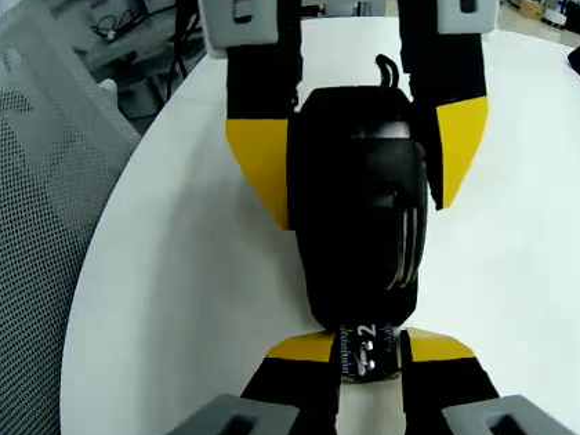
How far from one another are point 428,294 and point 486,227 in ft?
0.189

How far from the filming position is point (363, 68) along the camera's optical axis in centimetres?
26.6

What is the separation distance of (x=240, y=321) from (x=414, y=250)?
3.72 inches

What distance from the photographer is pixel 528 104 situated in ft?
0.661

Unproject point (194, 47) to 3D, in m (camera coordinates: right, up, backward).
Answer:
(-0.508, 0.778, -1.187)

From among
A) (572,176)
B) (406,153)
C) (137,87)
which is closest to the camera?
(406,153)

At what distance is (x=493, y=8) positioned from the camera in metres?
0.060

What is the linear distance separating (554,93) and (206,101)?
0.388m

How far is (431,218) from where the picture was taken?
153 millimetres

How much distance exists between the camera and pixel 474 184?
0.161 m

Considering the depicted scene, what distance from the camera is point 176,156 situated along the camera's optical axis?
227mm

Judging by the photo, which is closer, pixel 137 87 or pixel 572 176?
pixel 572 176

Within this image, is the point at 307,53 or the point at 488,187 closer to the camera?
the point at 488,187

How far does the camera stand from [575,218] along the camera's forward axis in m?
0.127

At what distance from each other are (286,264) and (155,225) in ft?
0.325

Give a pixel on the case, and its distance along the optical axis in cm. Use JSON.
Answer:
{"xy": [358, 202], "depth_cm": 8.2}

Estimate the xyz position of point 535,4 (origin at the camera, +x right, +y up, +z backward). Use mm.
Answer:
(3173, 2978, -2136)

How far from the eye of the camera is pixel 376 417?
101mm
